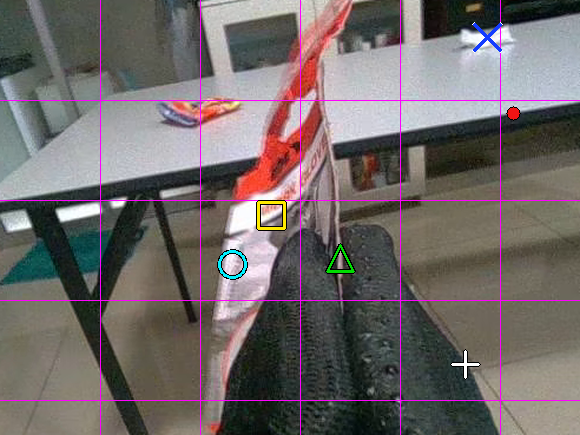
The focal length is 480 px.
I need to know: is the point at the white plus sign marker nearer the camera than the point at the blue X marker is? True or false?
true

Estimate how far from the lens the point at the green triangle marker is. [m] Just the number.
0.082

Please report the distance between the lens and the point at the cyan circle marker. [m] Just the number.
0.145

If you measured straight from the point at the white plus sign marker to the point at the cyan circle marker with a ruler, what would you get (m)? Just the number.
0.089

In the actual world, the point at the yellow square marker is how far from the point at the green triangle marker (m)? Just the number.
0.060

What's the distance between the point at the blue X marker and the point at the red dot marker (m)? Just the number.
0.500

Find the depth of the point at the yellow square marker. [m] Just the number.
0.140

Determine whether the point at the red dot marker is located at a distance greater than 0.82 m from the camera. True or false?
false

